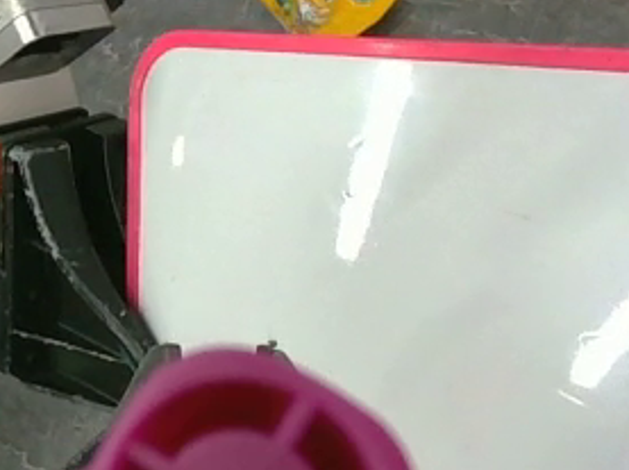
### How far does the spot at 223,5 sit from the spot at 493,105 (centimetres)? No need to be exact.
37 centimetres

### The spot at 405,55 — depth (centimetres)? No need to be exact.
27 centimetres

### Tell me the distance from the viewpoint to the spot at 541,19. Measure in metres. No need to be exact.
0.48 metres

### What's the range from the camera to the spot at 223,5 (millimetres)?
588 millimetres

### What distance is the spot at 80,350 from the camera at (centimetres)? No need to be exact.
33 centimetres

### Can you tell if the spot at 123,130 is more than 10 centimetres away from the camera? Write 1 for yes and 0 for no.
1

